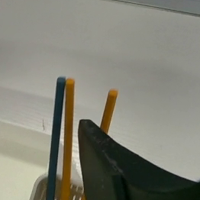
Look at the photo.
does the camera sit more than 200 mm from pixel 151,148 yes
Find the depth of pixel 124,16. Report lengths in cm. 39.6 cm, roughly.
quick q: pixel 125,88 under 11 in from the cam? no
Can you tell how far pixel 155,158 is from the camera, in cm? I'd estimate 33.0 cm.
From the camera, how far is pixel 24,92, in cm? Roughly 35.5 cm.
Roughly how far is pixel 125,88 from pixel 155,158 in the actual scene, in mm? I'd say 85 mm.
